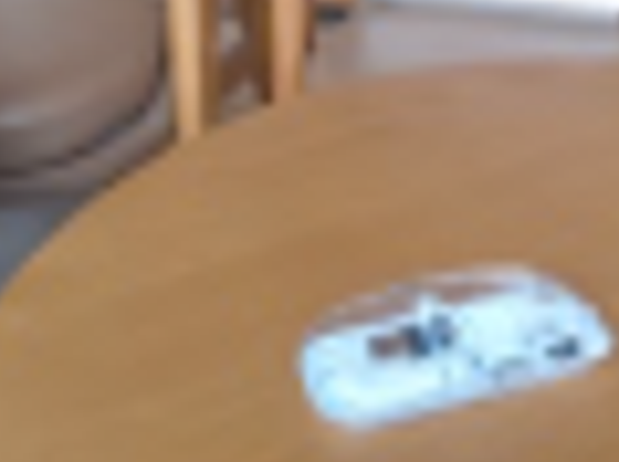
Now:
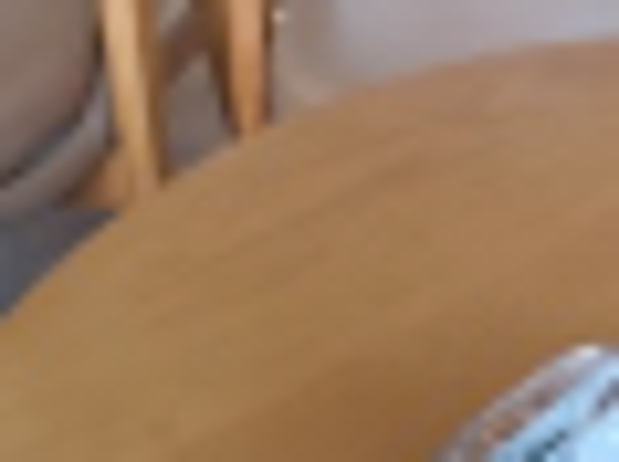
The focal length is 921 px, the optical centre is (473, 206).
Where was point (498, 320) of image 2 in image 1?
[422, 215]
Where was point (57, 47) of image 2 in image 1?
[130, 54]
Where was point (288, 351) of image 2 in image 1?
[284, 222]
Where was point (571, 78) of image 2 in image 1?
[514, 83]
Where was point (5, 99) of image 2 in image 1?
[87, 89]
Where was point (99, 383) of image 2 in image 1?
[160, 232]
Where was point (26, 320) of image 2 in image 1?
[113, 199]
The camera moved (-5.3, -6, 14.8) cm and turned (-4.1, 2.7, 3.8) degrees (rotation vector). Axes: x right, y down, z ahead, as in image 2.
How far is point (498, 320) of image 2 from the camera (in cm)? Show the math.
In image 1: (422, 215)
Lens distortion: small
Corrected for the turn = (422, 215) rotated by (4.1, -2.7, -3.8) degrees = (377, 154)
Parallax in y = 154 - 320 = -166 px
Pixels from centre = 154 - 206 = -52 px
Depth = (focal length · move down - pixels from centre · move ahead) / parallax = (921 · (-6) - (-52) · 14.8) / (-166) = (-5526 - (-769.6)) / (-166) = -4756.4 / (-166) = 28.7 cm
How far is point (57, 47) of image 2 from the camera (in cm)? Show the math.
In image 1: (130, 54)
Lens distortion: too large to triangulate
Estimated depth ≈ 70.0 cm
